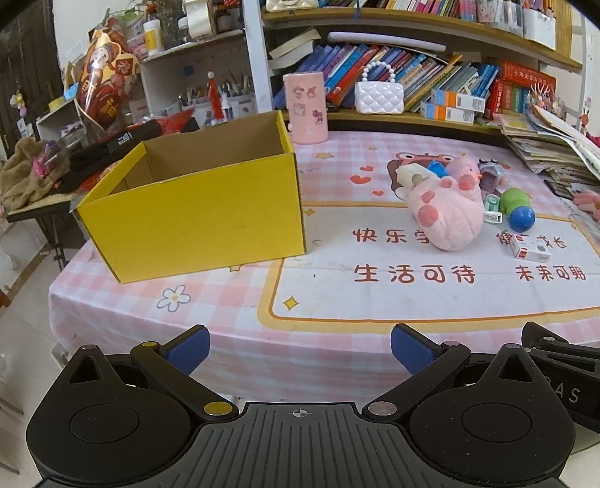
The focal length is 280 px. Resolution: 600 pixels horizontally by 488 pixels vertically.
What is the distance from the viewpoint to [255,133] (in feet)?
1.384

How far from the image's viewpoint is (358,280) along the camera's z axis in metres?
0.275

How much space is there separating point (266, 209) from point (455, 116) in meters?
0.631

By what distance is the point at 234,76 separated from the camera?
814 mm

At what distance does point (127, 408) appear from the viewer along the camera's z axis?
0.053 metres

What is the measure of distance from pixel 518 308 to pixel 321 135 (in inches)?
20.24

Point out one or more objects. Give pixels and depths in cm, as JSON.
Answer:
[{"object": "white pearl-handled purse", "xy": [379, 96], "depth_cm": 59.4}, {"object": "empty yellow cardboard box", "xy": [195, 214], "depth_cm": 25.9}, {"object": "small white carton", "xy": [531, 250], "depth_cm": 26.1}, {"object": "pink cylinder holder", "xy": [305, 107], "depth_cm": 53.1}, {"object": "big pink plush paw", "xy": [448, 210], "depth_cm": 25.7}]

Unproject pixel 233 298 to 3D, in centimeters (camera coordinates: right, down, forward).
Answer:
(-6.9, 4.0, 27.2)

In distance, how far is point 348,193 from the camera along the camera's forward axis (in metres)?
0.405

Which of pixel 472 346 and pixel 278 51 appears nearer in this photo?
pixel 472 346

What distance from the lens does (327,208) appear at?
379 mm

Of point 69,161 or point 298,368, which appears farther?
point 69,161

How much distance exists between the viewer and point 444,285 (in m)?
0.259

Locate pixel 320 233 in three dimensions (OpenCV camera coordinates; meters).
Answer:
(0.021, -0.030, 0.338)

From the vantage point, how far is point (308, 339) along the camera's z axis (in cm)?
23.1

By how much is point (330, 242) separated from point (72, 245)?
2.145 meters

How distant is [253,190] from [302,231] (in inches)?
2.73
